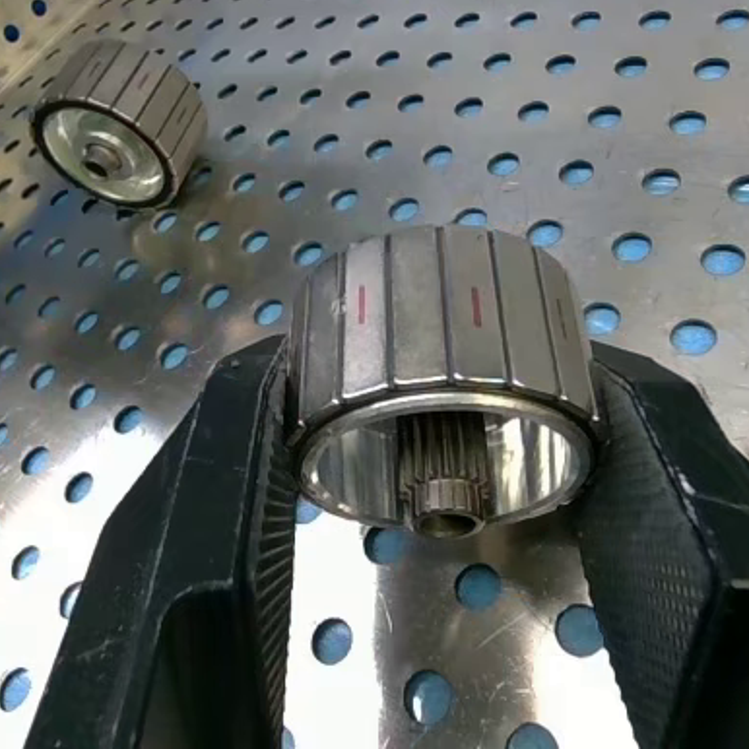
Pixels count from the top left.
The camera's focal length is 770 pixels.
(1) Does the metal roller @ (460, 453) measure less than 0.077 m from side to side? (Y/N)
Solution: Y
